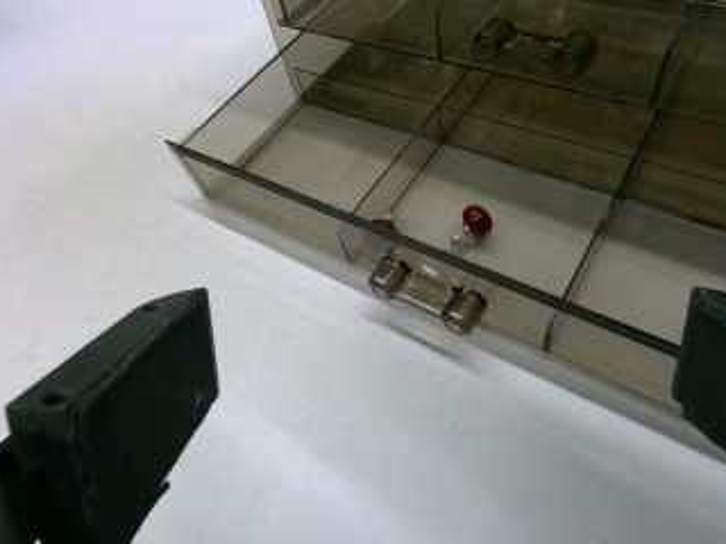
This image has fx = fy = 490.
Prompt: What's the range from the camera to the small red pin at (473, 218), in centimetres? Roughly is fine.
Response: ~16 cm.

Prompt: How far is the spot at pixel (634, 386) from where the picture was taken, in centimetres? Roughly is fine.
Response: ~12 cm.

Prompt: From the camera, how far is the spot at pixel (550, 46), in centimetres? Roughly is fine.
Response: ~14 cm.

